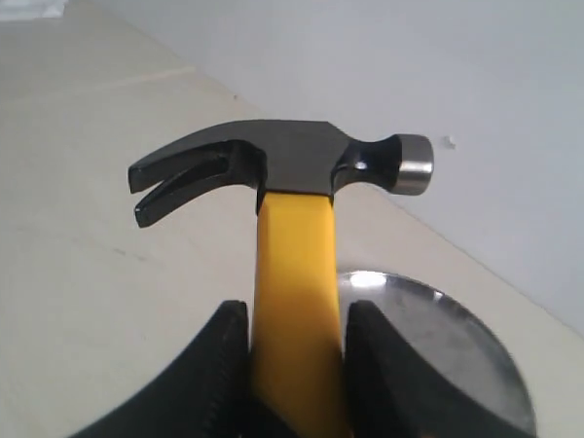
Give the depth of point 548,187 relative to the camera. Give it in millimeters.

507

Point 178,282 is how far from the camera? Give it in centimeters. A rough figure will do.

52

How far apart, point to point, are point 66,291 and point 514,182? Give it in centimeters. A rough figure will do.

49

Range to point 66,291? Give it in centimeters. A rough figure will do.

49

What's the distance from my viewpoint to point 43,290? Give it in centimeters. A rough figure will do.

48

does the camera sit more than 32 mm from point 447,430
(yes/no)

Yes

